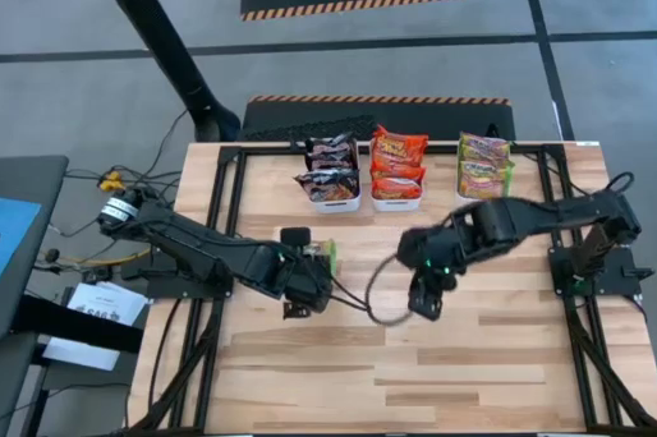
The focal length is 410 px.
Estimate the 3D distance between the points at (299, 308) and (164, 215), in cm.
31.4
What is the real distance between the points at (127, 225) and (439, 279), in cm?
50.9
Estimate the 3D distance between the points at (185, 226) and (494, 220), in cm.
47.5
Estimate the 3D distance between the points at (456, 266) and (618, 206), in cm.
25.7
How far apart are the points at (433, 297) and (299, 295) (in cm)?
22.9
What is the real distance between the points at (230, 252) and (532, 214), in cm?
46.8
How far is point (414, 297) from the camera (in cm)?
65.6
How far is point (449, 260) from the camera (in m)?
0.604
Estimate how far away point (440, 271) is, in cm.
67.3
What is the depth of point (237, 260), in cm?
65.0
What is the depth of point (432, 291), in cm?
67.0
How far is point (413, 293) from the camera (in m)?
0.662
